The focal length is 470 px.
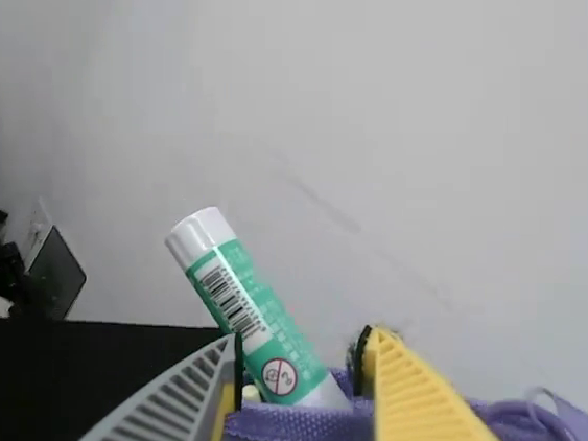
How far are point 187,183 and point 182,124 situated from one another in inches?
5.09

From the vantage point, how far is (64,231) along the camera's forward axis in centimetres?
119.4

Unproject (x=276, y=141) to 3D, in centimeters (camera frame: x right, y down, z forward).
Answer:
(-3.2, -14.2, 85.3)

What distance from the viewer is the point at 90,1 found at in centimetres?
117.4

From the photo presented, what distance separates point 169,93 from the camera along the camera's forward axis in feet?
3.364

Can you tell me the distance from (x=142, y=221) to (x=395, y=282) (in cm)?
59.6

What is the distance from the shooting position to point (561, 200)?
57.2 centimetres

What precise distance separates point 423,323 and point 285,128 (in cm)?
40.2

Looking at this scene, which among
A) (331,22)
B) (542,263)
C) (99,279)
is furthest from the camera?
(99,279)

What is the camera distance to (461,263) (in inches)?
25.36

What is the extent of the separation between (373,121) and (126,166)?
615mm

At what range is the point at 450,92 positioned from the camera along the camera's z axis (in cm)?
66.8

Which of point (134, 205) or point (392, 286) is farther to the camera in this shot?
point (134, 205)

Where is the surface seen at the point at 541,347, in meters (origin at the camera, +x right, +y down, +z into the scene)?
(0.291, 0.149, 0.576)

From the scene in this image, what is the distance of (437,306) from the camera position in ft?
2.164

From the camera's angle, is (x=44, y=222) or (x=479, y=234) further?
(x=44, y=222)

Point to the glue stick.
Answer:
(250, 316)

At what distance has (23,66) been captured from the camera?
123.8 cm
